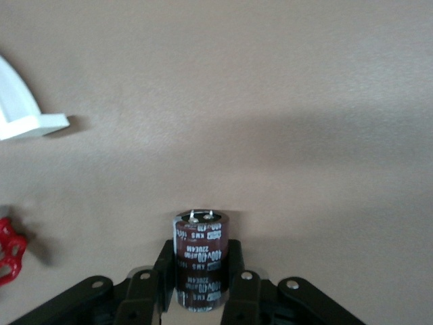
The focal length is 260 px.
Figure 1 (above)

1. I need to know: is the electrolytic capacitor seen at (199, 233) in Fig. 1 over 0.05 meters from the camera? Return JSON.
{"value": true}
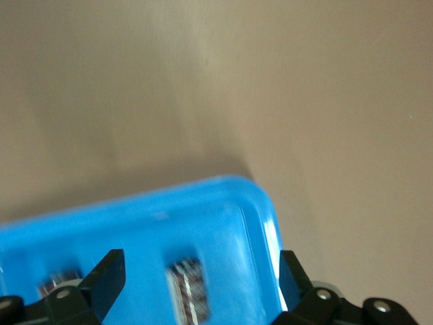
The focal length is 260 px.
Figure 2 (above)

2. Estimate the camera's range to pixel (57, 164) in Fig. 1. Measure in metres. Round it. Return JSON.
{"value_m": 0.16}
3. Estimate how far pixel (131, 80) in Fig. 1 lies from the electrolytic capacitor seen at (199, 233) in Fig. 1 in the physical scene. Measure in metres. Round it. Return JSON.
{"value_m": 0.09}
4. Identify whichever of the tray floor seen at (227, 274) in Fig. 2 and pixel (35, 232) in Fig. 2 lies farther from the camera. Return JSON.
{"value": "tray floor seen at (227, 274) in Fig. 2"}
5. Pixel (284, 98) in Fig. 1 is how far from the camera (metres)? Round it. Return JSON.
{"value_m": 0.14}
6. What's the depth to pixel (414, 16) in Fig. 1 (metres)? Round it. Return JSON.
{"value_m": 0.13}
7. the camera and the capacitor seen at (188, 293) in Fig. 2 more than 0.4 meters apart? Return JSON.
{"value": false}
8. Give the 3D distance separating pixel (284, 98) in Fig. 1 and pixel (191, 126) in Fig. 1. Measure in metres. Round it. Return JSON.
{"value_m": 0.05}
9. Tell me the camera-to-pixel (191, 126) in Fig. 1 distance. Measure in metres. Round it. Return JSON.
{"value_m": 0.15}
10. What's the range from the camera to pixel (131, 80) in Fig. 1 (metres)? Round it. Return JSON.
{"value_m": 0.15}
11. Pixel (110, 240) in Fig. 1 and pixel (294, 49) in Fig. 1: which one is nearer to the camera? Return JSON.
{"value": "pixel (294, 49) in Fig. 1"}
